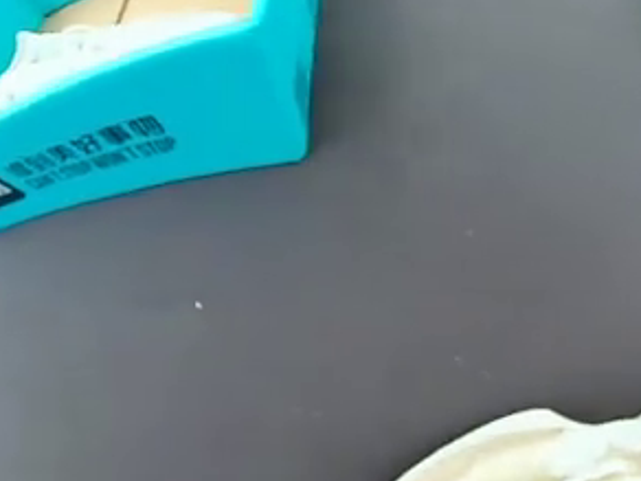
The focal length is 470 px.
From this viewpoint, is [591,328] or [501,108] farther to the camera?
[501,108]

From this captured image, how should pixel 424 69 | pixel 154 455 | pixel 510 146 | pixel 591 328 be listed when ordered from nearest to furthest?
pixel 591 328
pixel 154 455
pixel 510 146
pixel 424 69

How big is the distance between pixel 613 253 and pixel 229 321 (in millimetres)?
270

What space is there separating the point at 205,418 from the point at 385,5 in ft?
1.18

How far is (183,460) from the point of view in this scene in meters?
0.29

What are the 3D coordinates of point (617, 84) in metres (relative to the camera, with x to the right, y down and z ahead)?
(0.234, -0.147, 0.320)

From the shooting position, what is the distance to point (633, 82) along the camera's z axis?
0.32 m

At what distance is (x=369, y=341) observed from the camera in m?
0.29

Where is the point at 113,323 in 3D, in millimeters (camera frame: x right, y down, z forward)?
(-161, 53, 327)

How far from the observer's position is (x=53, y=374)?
32.7 cm

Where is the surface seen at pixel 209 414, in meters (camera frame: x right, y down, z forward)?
(-0.079, 0.111, 0.293)

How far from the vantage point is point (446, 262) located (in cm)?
29.5

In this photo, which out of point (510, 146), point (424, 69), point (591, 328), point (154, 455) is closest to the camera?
point (591, 328)

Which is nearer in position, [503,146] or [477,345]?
[477,345]

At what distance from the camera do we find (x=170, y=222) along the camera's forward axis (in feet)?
1.12

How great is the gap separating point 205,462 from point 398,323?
0.16 meters

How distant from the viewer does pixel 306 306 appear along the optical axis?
0.30 meters

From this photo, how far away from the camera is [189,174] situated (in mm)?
341

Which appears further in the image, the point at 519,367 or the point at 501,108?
the point at 501,108

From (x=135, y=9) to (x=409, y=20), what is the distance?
0.959 ft

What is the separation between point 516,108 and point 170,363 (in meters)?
0.31

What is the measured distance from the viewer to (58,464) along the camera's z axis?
1.000 ft

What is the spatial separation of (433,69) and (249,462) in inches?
12.46
